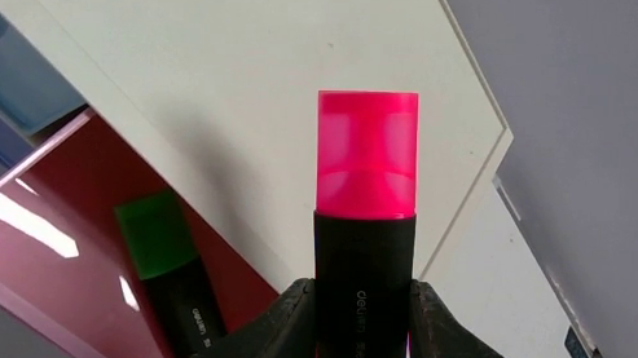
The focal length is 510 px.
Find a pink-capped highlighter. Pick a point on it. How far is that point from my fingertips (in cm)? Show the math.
Where the fingertips would meet: pixel (362, 292), depth ≈ 14.9 cm
Pink-capped highlighter: pixel (366, 179), depth ≈ 12.7 cm
Forward = object depth - fingertip depth = 12.7 - 14.9 = -2.2 cm
Right of the fingertips ≈ 0.2 cm
Down from the fingertips ≈ -3.1 cm
Straight-line distance = √(forward² + right² + down²) = √((-2.2)² + 0.2² + (-3.1)²) = 3.8 cm
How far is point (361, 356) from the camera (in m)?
0.140
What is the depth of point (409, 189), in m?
0.134
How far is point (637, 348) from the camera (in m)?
0.759
